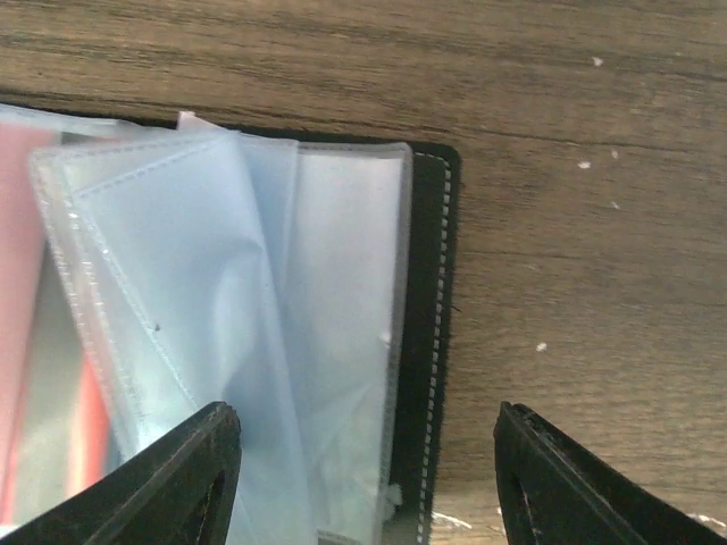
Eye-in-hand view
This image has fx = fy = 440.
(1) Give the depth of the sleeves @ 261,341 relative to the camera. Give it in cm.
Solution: 10.2 centimetres
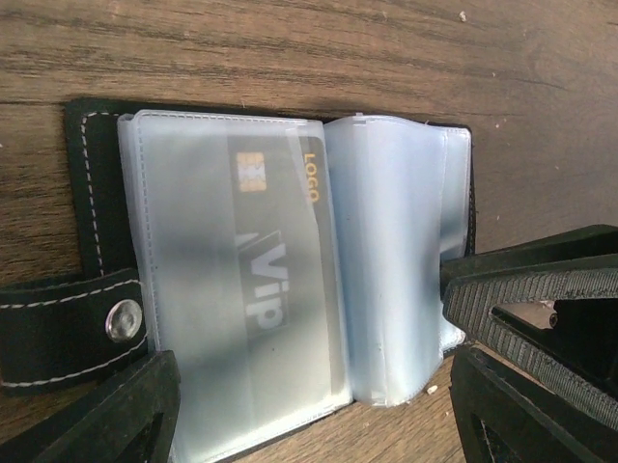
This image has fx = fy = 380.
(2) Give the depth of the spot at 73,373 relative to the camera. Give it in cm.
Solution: 7.8 centimetres
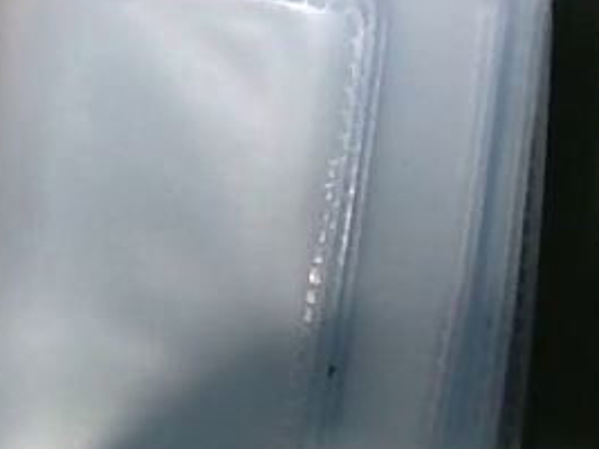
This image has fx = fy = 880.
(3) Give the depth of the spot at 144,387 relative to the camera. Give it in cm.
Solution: 9.2 centimetres
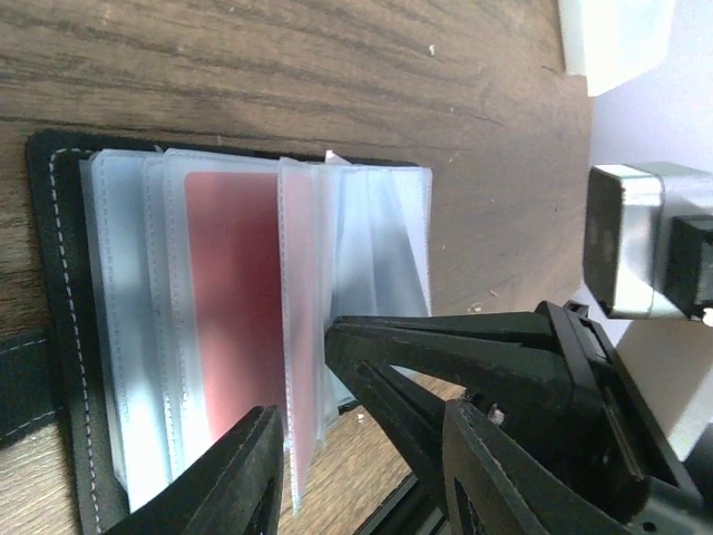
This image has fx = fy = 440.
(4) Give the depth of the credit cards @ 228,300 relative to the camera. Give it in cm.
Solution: 11.1 centimetres
